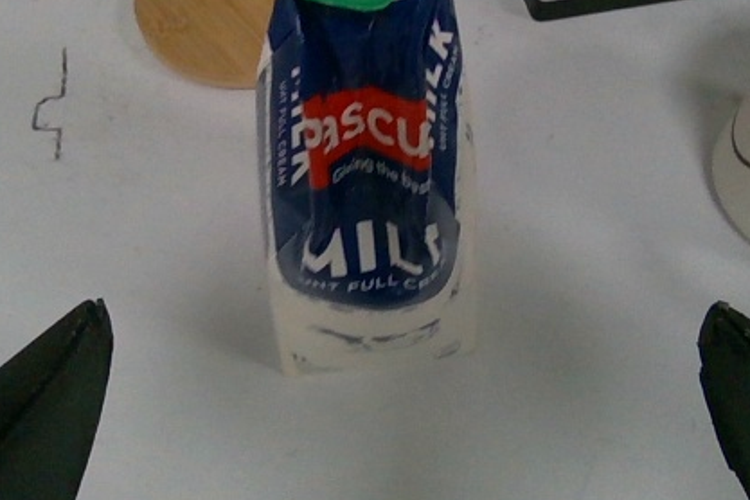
1. How far past the fingertips, in the pointing direction, is the milk carton at (x=369, y=130) in metres? Tell me briefly.
About 0.040 m.
2. how much do we translate the arm in the plane perpendicular to the gripper's axis to target the milk carton at (x=369, y=130)
Answer in metres. Tell me briefly.
Jog 0.001 m left and 0.007 m up.
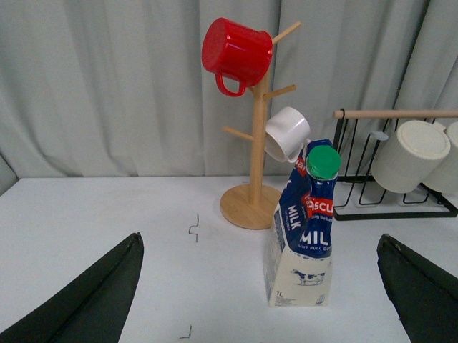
3. How far past the fingertips, in the pointing direction, is the wooden mug tree at (x=252, y=194) in metres? Tell me briefly.
About 0.341 m.
4. how much do we translate the arm in the plane perpendicular to the gripper's axis to target the milk carton at (x=302, y=236)
Answer in metres. Tell me briefly.
Jog 0.062 m right and 0.118 m down.
